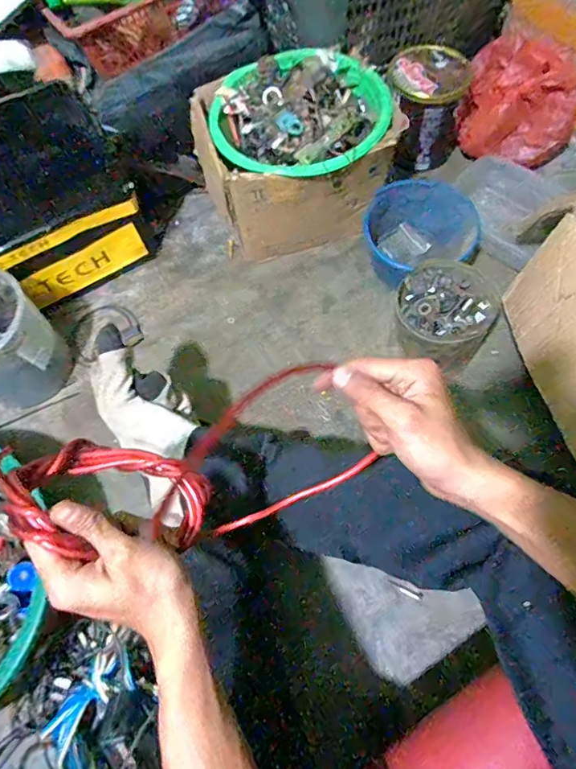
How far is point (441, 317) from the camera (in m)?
0.680
